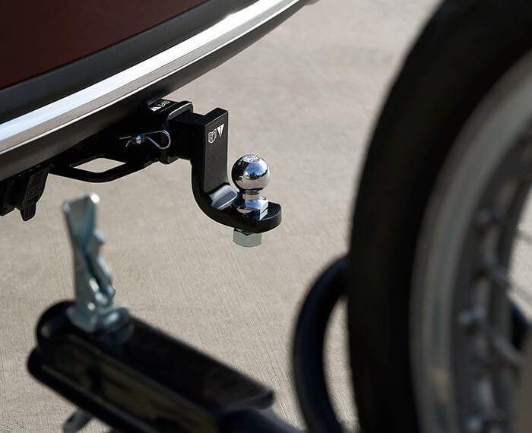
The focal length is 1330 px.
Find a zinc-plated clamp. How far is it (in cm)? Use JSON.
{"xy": [90, 270], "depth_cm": 123.8}
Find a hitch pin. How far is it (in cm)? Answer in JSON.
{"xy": [146, 137], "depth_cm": 179.9}
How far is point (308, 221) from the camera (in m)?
2.37
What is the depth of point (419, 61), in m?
1.08
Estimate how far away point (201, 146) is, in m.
1.82
